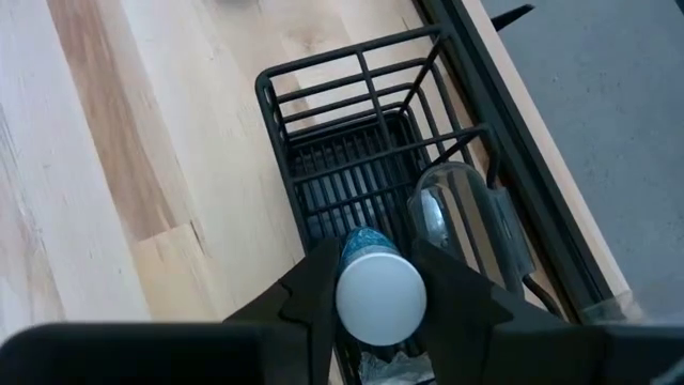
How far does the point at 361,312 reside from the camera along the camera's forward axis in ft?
0.259

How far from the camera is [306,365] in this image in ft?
0.186

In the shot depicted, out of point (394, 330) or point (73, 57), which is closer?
point (394, 330)

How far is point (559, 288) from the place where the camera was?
17.6 cm

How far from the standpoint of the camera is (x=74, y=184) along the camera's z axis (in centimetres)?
18.9

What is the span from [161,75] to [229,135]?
0.052 meters

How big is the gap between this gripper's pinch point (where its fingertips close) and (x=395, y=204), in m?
0.067

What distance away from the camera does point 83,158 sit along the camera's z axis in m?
0.190

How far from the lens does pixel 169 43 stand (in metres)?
0.196

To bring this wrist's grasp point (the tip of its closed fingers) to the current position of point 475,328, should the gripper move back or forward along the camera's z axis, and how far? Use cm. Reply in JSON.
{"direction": "back", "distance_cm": 4.5}

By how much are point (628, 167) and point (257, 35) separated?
23.7 cm

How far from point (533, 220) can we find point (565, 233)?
0.055 ft

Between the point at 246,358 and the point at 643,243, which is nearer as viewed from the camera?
the point at 246,358

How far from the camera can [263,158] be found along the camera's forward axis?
0.620ft

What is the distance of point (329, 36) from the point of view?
194 mm

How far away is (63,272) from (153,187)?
65 millimetres

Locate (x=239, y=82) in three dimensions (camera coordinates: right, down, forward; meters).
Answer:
(-0.057, -0.062, 0.193)

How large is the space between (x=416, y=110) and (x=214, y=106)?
0.111 meters

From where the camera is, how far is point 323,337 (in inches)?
2.84

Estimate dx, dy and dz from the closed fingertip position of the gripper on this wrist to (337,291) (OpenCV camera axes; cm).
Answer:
(-1.2, 0.4, -3.0)

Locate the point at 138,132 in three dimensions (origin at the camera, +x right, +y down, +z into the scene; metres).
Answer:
(-0.113, -0.034, 0.191)

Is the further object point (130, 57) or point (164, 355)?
point (130, 57)

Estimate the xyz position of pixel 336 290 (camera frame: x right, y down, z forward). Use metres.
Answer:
(-0.001, 0.022, 0.080)

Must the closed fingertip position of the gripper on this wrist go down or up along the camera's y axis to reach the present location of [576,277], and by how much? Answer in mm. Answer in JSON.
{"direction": "down", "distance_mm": 23}

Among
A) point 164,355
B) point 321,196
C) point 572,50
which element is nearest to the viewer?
point 164,355

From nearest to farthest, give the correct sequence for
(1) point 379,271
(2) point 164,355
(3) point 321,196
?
1. (2) point 164,355
2. (1) point 379,271
3. (3) point 321,196

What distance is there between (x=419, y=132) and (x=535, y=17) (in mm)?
119
